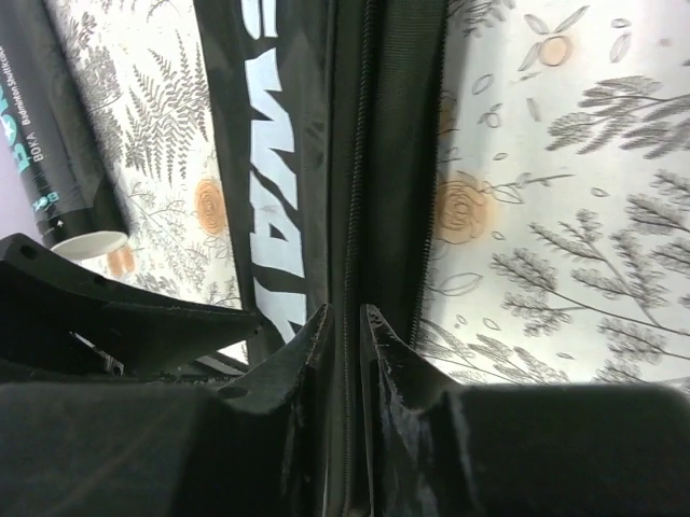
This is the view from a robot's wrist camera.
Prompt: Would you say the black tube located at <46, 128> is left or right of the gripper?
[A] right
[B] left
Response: [B] left

